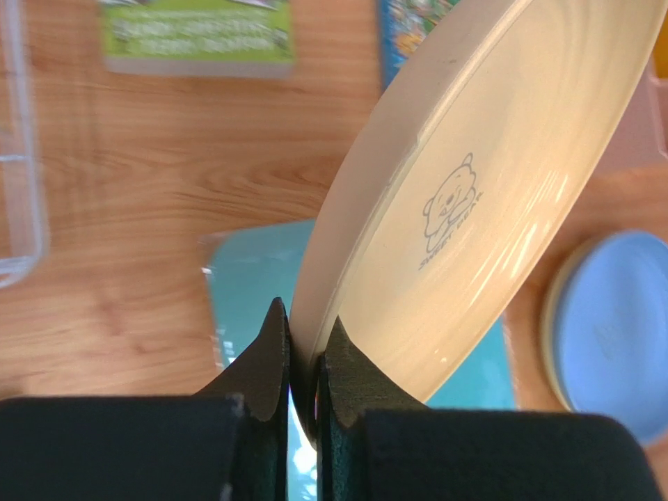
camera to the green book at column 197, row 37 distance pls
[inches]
12 in
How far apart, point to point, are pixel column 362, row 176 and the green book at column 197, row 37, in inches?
11 in
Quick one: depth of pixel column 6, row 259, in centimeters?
28 cm
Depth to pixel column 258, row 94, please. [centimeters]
35 cm
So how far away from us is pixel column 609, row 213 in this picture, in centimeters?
48 cm
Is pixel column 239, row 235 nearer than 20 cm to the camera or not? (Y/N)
N
